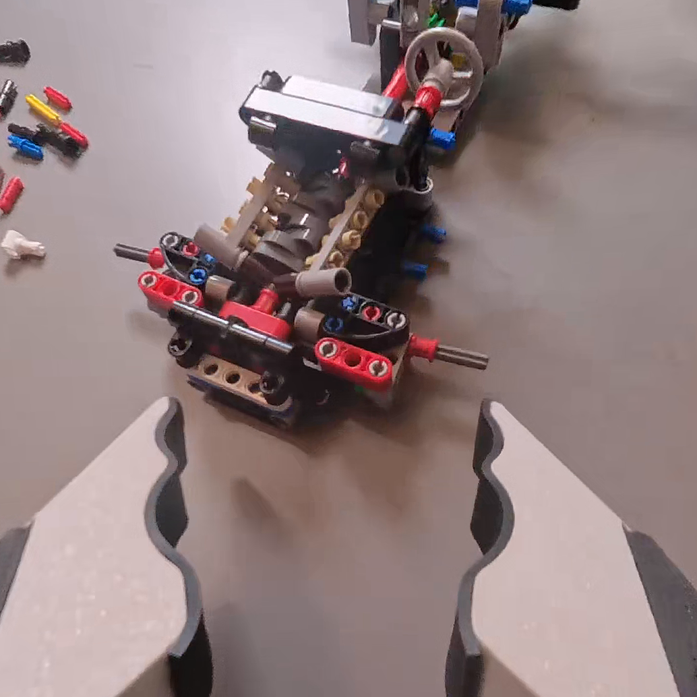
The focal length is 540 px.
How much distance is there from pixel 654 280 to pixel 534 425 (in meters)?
0.067

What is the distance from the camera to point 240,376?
16.8cm

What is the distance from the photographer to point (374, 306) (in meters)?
0.162

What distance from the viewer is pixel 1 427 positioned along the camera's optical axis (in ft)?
0.611

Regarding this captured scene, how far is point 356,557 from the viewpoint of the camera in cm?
15.2

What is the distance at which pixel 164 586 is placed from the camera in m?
0.073

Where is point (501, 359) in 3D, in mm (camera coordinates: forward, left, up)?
(181, -50, -6)

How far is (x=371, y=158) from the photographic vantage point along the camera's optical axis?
0.162 metres

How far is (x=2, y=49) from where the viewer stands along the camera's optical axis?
28.8cm

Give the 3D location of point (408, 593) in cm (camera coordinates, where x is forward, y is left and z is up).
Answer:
(14.5, -1.7, -7.1)

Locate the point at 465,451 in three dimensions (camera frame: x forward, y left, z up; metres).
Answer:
(0.166, -0.036, -0.033)

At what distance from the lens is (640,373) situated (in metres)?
0.174

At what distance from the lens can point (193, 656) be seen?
2.51 inches
